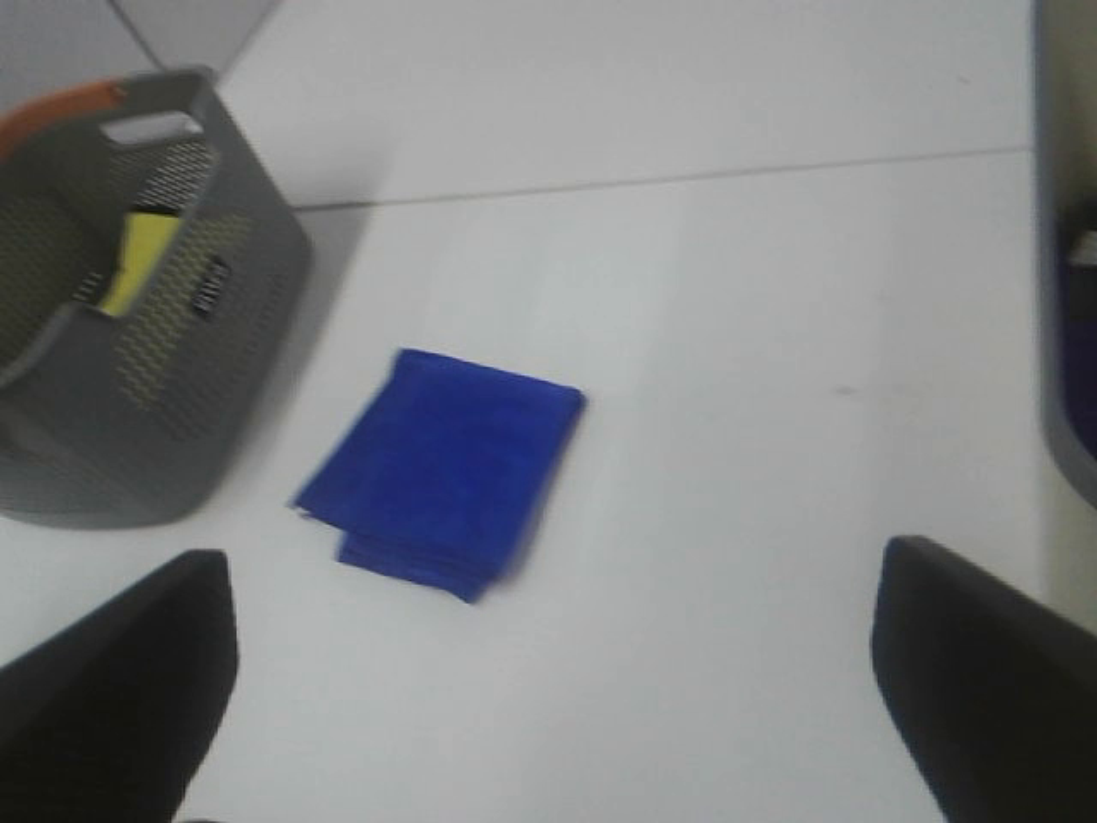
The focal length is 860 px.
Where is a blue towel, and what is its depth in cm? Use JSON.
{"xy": [432, 487], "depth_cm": 61.7}
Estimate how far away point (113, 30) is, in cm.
96.4
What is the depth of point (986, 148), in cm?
67.2
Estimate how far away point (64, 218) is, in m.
0.83
